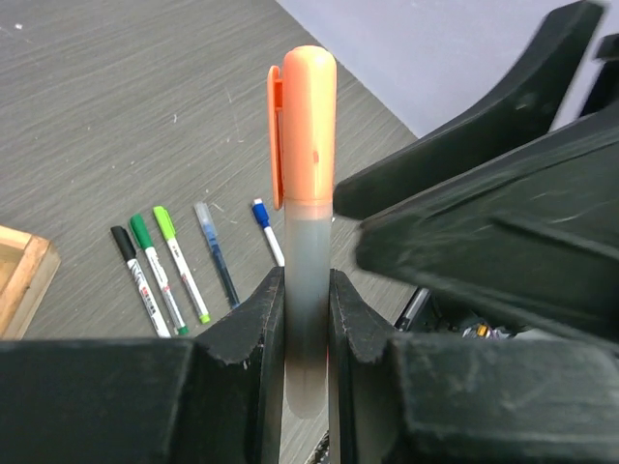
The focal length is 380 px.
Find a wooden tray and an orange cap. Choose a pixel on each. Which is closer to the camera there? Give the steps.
Wooden tray: at (29, 256), depth: about 31.7 cm
Orange cap: at (302, 96), depth: about 9.6 cm
Compare the depths: 9.6 < 31.7
Answer: orange cap
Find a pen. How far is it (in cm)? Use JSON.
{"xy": [119, 234], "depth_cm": 39.6}
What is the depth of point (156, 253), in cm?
40.9
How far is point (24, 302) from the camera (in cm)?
31.3
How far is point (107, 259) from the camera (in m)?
0.39
